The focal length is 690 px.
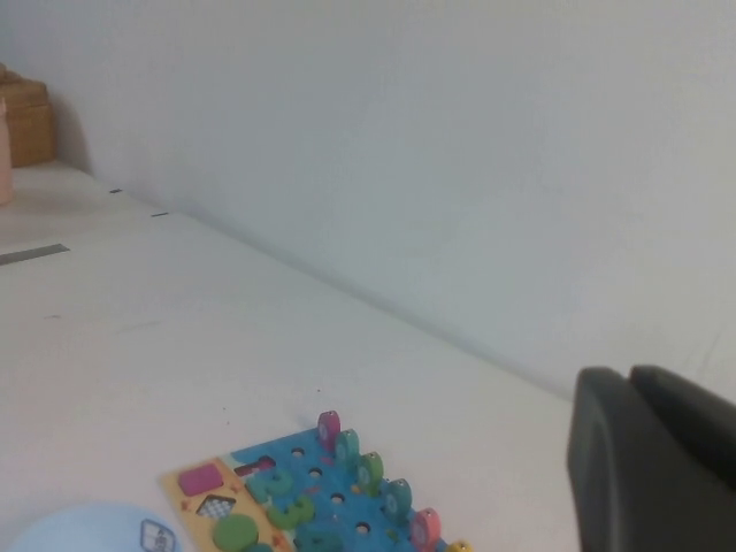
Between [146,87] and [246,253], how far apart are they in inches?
13.07

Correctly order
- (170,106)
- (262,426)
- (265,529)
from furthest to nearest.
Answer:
(170,106) > (262,426) > (265,529)

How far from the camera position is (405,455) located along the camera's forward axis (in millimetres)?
691

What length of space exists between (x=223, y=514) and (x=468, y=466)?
0.809 feet

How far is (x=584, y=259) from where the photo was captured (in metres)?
0.757

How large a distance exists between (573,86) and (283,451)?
0.462 meters

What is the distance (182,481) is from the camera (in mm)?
610

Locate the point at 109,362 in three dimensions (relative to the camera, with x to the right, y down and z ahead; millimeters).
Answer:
(-279, 89, 785)

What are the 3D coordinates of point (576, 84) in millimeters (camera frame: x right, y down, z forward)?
(218, -200, 702)

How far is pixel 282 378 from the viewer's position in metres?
0.795

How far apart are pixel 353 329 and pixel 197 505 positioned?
38.7 centimetres

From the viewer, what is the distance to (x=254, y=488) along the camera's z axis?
608 mm

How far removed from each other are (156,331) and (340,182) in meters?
0.313

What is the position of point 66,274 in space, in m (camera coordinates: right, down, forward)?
(-0.412, -0.013, 0.987)

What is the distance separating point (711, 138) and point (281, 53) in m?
0.553

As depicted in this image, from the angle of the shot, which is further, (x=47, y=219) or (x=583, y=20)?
(x=47, y=219)

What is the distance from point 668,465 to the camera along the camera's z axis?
6.7 centimetres

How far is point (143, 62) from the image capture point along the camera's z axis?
1.157 metres

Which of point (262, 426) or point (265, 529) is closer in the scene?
point (265, 529)

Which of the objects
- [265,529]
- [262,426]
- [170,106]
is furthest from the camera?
[170,106]

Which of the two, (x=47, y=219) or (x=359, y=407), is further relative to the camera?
(x=47, y=219)

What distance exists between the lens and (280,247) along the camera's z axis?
1.076 meters

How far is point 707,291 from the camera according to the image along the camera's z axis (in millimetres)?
684
